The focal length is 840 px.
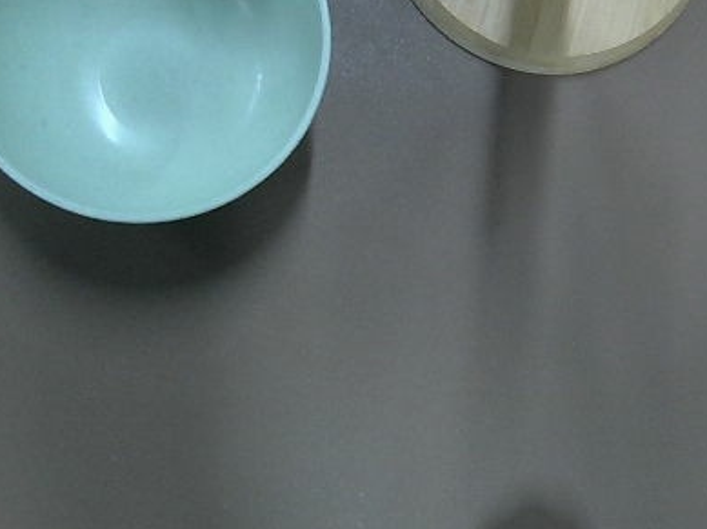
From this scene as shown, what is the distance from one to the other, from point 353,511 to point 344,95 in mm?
176

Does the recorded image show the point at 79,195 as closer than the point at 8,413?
Yes

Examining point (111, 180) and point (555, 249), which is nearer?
point (111, 180)

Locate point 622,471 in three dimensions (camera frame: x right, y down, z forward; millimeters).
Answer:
(116, 90, 359)

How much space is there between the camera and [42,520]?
0.345 metres

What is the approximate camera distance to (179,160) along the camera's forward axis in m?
0.346

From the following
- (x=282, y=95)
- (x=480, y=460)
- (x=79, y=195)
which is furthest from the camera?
(x=480, y=460)

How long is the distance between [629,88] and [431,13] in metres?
0.094

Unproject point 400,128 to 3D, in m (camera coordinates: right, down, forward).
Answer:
(0.020, -0.059, 0.362)

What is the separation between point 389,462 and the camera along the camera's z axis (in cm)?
35.4

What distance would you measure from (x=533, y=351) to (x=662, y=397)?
61 mm

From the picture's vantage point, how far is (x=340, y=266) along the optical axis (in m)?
0.357

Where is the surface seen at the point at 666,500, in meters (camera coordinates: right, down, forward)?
(0.136, 0.103, 0.359)

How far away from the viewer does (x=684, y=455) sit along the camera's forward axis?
14.19 inches

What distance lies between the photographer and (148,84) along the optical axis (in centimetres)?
35.0

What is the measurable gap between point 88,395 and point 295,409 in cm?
8.4

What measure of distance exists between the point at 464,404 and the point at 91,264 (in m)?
0.166

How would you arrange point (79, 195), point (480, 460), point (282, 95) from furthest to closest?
point (480, 460)
point (282, 95)
point (79, 195)

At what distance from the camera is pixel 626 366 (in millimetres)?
361

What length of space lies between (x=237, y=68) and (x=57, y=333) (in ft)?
0.430

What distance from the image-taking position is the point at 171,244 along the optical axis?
354 millimetres

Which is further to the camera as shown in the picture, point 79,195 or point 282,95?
point 282,95

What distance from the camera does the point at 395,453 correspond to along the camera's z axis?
354 millimetres
